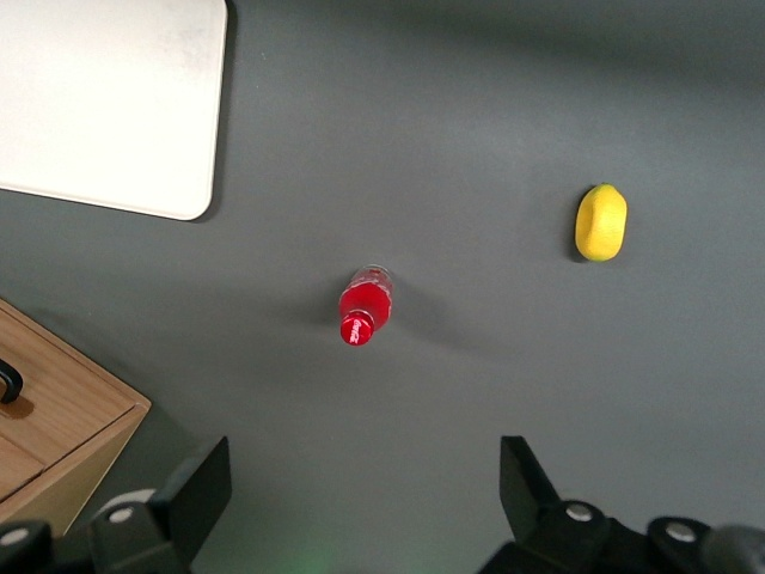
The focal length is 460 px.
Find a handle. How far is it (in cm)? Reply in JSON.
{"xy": [12, 377], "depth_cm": 47.7}
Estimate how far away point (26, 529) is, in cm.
9.5
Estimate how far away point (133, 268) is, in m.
0.58
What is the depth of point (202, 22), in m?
0.52
